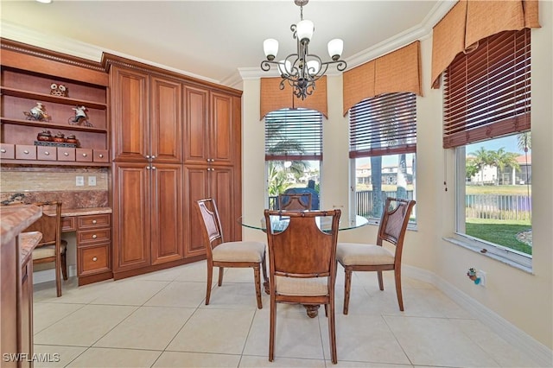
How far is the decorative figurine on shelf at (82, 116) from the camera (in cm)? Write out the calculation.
Endpoints: (68, 122), (90, 123)
True size ≈ 24.8 cm
Apparent size = √((90 - 68)² + (123 - 122)²) = 22 px
Focal length ≈ 240 px
Depth = focal length · true size / apparent size = 240 · 24.8 / 22 = 270.5 cm
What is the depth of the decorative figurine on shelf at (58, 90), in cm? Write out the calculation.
Endpoints: (50, 88), (68, 91)
True size ≈ 19.7 cm
Apparent size = √((68 - 50)² + (91 - 88)²) = 18 px
Depth = focal length · true size / apparent size = 240 · 19.7 / 18 = 262.7 cm
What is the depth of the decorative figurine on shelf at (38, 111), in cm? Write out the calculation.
Endpoints: (26, 118), (45, 107)
True size ≈ 22.6 cm
Apparent size = √((45 - 26)² + (118 - 107)²) = 22 px
Depth = focal length · true size / apparent size = 240 · 22.6 / 22 = 246.5 cm
